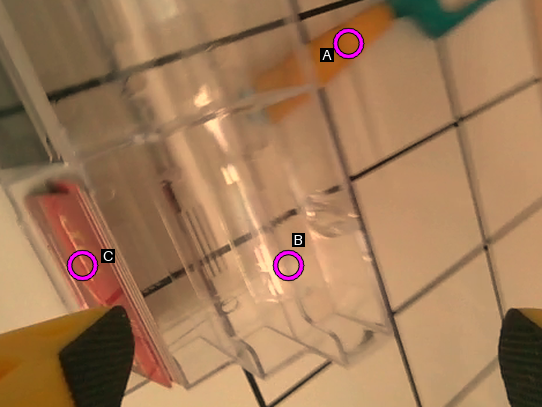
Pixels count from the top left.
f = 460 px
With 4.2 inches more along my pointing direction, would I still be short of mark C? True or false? False
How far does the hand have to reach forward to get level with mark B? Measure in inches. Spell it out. Five inches
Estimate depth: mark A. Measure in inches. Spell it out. Ten inches
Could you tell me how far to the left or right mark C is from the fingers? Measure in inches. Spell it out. Left: four inches
